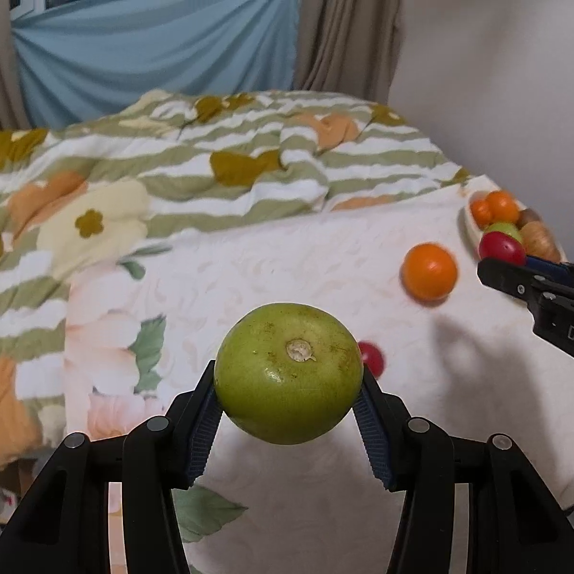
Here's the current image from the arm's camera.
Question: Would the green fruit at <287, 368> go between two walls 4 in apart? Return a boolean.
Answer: True

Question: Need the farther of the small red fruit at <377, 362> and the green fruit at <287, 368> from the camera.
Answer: The small red fruit.

